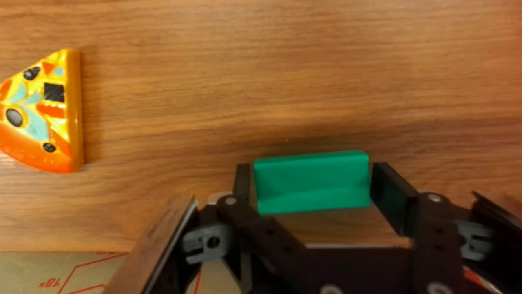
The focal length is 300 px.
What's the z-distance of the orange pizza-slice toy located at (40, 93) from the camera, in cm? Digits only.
16.1

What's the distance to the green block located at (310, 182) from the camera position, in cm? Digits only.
15.9

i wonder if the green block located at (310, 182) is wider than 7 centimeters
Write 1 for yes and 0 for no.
0

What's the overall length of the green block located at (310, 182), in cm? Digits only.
5.9

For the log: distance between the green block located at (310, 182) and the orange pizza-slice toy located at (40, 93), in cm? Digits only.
15.2

